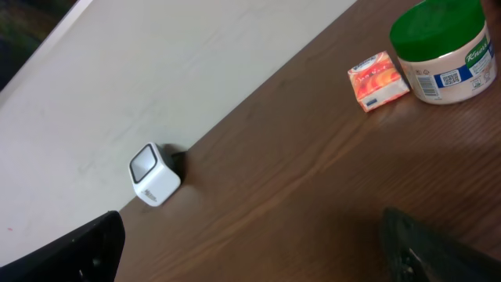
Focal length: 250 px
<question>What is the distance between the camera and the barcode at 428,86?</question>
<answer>~9.5 inches</answer>
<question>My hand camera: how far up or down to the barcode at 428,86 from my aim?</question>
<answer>up by 0.7 inches</answer>
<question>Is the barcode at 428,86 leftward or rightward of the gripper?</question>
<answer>right</answer>
